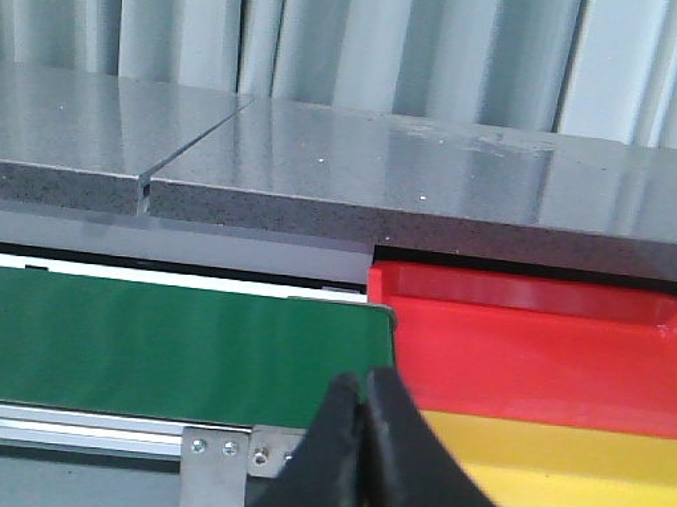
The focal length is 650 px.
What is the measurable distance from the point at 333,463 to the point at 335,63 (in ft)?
4.008

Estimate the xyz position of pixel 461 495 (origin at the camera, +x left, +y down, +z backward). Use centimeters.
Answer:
(-1.4, 2.8, -7.5)

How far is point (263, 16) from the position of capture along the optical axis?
115.4 centimetres

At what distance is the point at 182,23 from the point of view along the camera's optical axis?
118.3 cm

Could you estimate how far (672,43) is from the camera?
1.137 meters

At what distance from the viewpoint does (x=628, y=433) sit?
16.44 inches

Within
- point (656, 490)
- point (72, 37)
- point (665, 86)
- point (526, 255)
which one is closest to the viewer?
point (656, 490)

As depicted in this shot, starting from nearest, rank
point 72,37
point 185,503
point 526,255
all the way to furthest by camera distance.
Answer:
point 185,503, point 526,255, point 72,37

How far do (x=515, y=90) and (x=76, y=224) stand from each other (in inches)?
34.63

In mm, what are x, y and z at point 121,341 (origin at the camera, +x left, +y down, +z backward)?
(127, 51, -389)

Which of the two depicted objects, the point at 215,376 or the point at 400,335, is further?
the point at 400,335

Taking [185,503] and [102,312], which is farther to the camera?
[102,312]

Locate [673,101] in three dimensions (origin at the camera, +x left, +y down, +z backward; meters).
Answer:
(-0.609, -0.276, -1.174)

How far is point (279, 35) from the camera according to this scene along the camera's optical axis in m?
1.175

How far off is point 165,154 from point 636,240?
484 millimetres

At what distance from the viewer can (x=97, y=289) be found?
0.447 m

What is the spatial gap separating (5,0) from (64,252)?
812 mm

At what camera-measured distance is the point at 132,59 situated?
120.5 centimetres

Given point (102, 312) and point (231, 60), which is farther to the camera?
point (231, 60)

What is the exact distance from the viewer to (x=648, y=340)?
0.620 metres

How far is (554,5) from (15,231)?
0.961m

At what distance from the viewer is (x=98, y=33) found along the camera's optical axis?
1.193m

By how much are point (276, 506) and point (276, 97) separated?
1.177m
